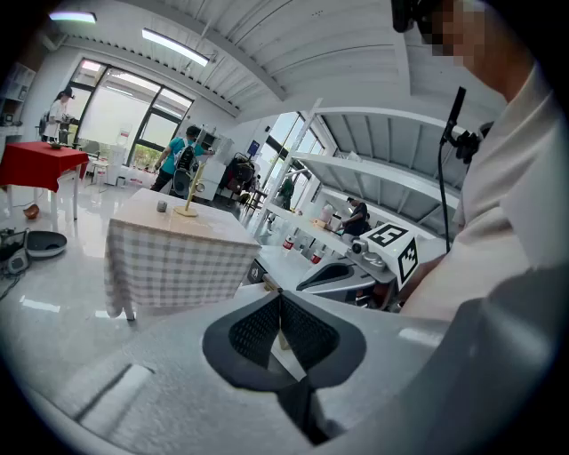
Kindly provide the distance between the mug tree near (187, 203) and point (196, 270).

Straight line: 42.8 cm.

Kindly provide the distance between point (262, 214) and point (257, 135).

Straight line: 401.6 cm.

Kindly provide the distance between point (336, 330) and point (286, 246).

Straight line: 118.7 cm.

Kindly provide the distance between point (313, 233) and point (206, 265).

Straight line: 63.6 cm.

